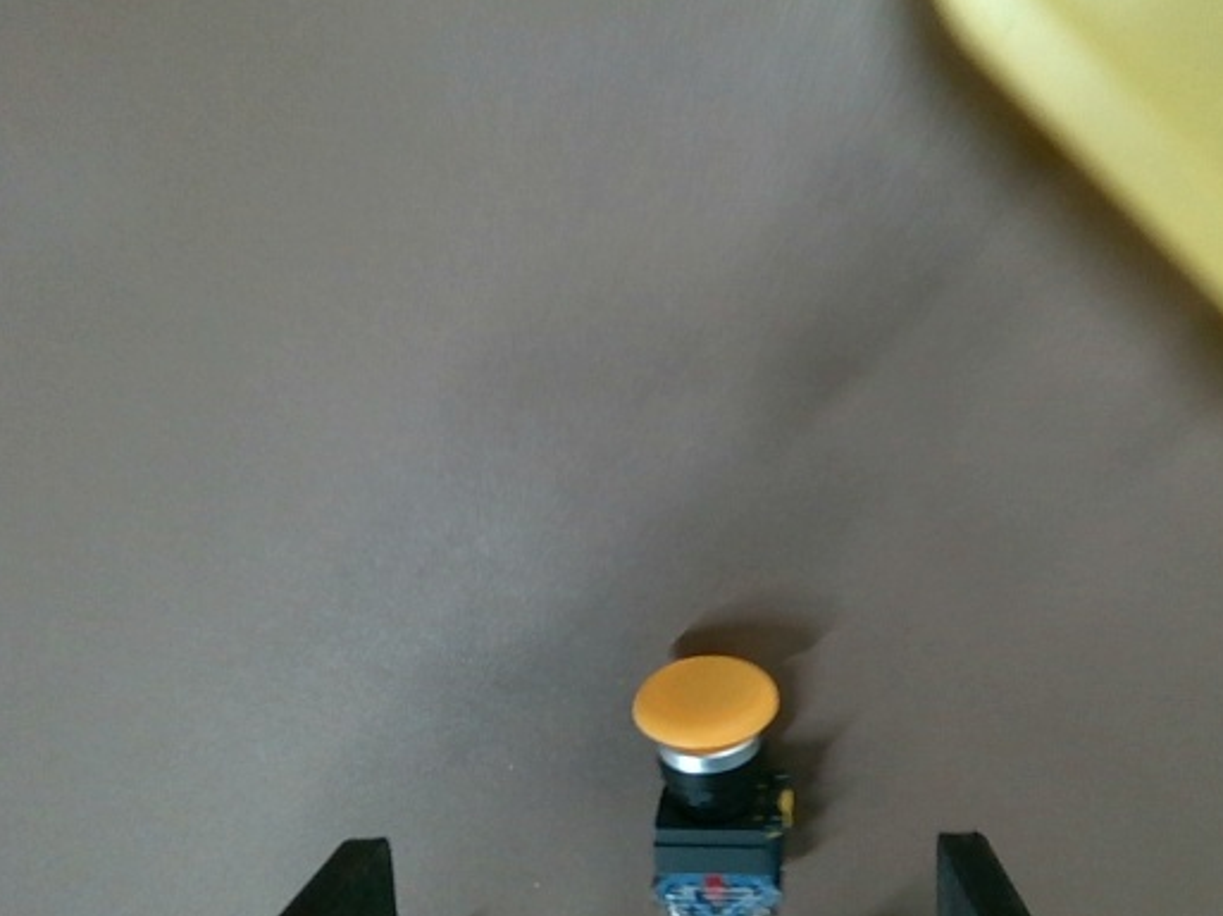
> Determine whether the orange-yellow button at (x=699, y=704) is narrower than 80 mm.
Yep.
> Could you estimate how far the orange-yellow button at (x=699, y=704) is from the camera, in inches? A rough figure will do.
About 10 in.
